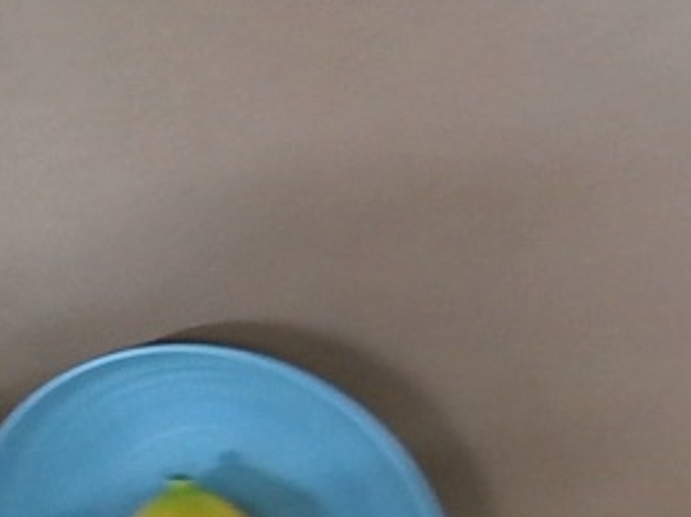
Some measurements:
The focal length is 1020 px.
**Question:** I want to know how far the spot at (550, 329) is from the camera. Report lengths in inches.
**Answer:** Around 15.2 inches.

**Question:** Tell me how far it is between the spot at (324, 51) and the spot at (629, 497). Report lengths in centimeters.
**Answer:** Roughly 20.9 centimeters in a straight line.

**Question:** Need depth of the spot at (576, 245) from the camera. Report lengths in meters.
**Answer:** That's 0.379 meters.

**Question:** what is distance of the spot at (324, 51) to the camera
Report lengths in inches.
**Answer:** The camera is 15.3 inches from the spot at (324, 51).

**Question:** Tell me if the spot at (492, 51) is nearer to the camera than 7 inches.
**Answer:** no

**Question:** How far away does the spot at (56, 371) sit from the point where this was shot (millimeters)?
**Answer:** About 436 millimeters.

